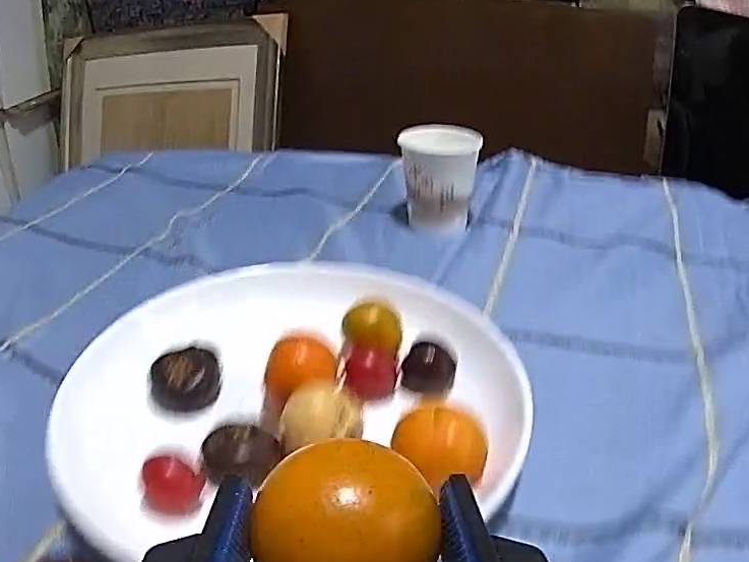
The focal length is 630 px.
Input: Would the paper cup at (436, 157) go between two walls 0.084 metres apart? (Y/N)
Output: Y
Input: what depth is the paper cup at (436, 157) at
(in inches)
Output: approximately 19.8 inches
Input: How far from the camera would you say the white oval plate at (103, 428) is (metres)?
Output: approximately 0.328 metres
